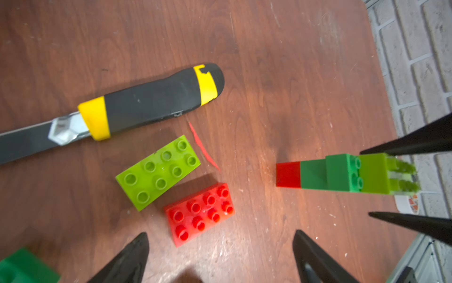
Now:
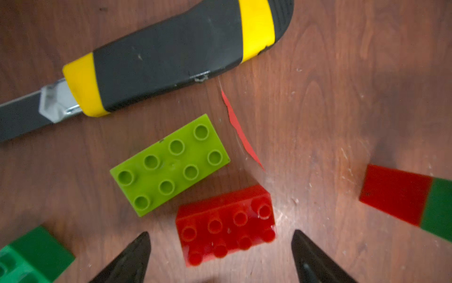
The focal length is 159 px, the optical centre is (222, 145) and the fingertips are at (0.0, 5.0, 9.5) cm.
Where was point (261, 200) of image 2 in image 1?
[222, 187]
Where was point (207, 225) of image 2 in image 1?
[190, 208]
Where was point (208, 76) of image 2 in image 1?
[182, 113]
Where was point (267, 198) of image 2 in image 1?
[226, 186]
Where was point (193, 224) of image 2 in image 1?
[181, 209]
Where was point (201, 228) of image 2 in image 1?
[186, 211]
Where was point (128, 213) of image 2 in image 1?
[119, 220]
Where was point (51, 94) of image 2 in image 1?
[63, 123]
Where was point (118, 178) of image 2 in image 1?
[125, 180]
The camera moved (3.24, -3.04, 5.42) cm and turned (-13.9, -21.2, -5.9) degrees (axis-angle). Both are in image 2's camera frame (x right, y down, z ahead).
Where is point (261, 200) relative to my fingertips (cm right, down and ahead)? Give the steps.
In image 1: (222, 187)
Lens distortion: small
With the camera's turn undone = (222, 187) rotated by (13.9, 21.2, 5.9) degrees = (280, 151)
Disparity in y = 151 - 200 = -49 px
Pixels from centre = 151 - 145 = 6 px
Depth = (focal length · move down - pixels from centre · move ahead) / disparity = (159 · (-3.04) - 6 · 5.42) / (-49) = (-483.36 - 32.52) / (-49) = -515.88 / (-49) = 10.5 cm
Right of the camera ≈ 2.6 cm
Down from the camera ≈ 3.4 cm
From the fingertips = (right, down, depth) - fingertips = (2.6, 3.4, 10.5) - (0.0, 5.0, 9.5) = (2.6, -1.6, 1.0) cm
Would the fingertips close on that exact spot? no
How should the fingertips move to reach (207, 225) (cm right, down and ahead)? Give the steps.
In image 1: (190, 208)
Lens distortion: small
With the camera's turn undone = (190, 208) rotated by (13.9, 21.2, 5.9) degrees = (246, 165)
Disparity in y = 165 - 225 = -60 px
Pixels from centre = 165 - 145 = 20 px
Depth = (focal length · move down - pixels from centre · move ahead) / disparity = (159 · (-3.04) - 20 · 5.42) / (-60) = (-483.36 - 108.4) / (-60) = -591.76 / (-60) = 9.9 cm
Right of the camera ≈ -1.0 cm
Down from the camera ≈ 4.6 cm
From the fingertips = (right, down, depth) - fingertips = (-1.0, 4.6, 9.9) - (0.0, 5.0, 9.5) = (-1.0, -0.4, 0.4) cm
Would the fingertips close on that exact spot? yes
